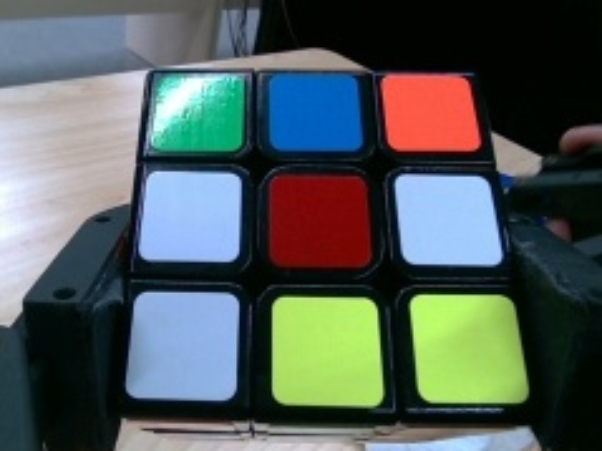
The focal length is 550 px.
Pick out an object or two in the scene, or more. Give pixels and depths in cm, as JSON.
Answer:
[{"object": "multicoloured puzzle cube", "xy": [316, 240], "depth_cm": 8.4}]

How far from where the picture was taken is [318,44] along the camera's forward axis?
54.58 inches

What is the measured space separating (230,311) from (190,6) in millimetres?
1937

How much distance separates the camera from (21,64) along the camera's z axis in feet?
6.359

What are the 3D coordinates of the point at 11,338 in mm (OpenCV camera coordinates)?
(-38, 15, 67)

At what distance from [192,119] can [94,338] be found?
4.1 centimetres

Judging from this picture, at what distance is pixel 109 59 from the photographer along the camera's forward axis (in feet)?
7.036

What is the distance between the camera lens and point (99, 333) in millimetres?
71

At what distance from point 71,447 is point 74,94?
438 millimetres

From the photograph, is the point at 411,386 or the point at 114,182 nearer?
the point at 411,386

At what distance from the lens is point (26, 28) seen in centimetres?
206.6

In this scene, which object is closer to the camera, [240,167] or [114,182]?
[240,167]

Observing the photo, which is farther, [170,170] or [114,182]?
[114,182]

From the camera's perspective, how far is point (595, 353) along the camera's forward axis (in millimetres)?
71

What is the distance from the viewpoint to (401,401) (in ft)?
0.250

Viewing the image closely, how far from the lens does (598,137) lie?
10.85 inches

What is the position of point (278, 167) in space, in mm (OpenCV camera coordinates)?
(-4, -9, 89)
